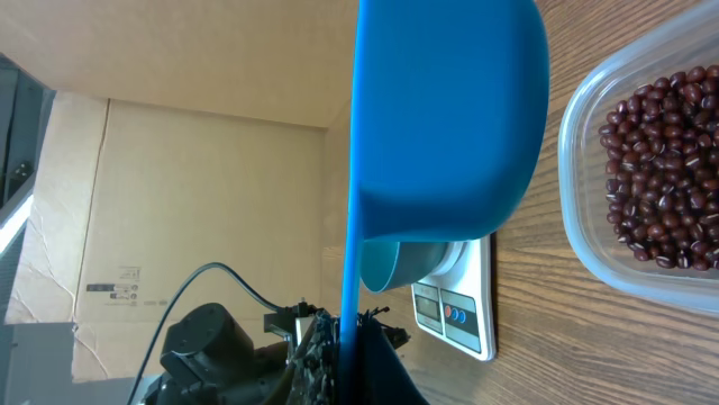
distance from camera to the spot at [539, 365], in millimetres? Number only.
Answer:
298
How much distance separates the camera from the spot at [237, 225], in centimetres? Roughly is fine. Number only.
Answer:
100
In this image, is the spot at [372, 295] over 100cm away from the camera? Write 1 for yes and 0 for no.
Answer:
0
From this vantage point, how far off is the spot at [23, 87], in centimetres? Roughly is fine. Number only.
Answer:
223
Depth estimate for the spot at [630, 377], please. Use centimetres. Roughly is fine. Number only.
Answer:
23
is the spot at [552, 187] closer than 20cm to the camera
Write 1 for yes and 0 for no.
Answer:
0
